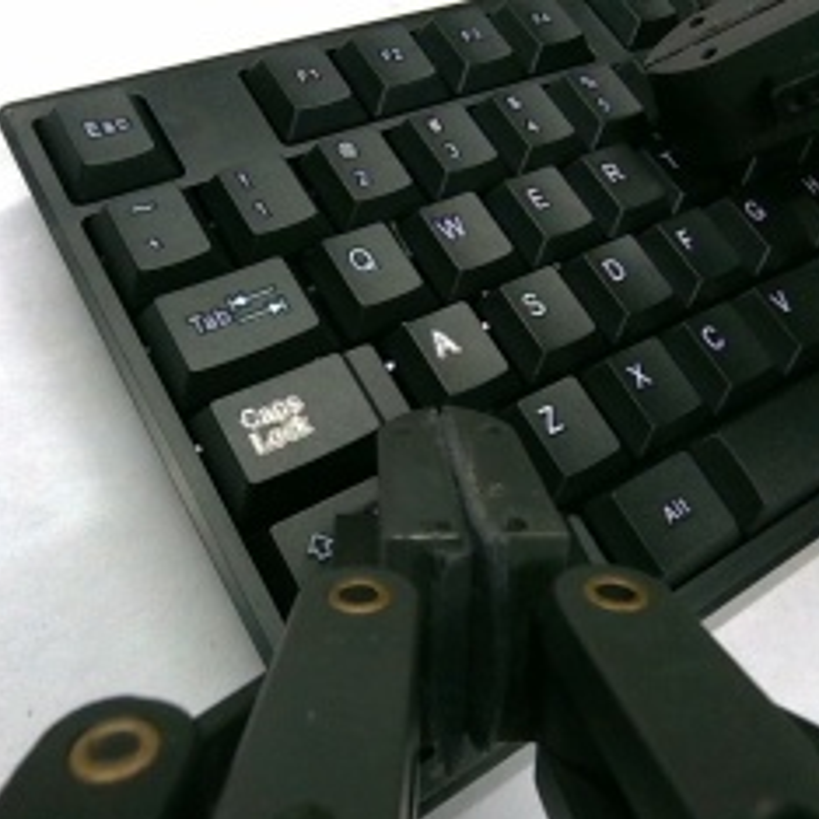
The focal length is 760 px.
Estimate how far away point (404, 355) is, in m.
0.121
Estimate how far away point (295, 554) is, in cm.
10.1
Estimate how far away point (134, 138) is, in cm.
12.5
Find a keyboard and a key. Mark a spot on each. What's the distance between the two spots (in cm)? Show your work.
Keyboard: at (386, 218), depth ≈ 13.4 cm
Key: at (232, 330), depth ≈ 11.4 cm
Offset in the image plane ≈ 3.2 cm
Depth offset = 13.4 − 11.4 = 2.0 cm
Distance = √(offset in the image plane² + depth offset²) = √(3.2² + 2.0²) = 3.8 cm
